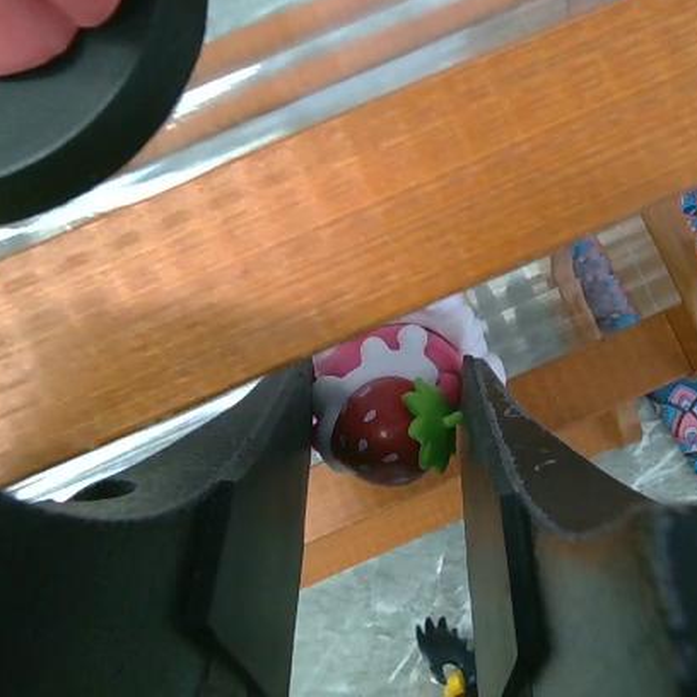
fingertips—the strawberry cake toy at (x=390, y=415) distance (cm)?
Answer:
2.4 cm
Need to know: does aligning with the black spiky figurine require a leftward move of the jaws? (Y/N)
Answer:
N
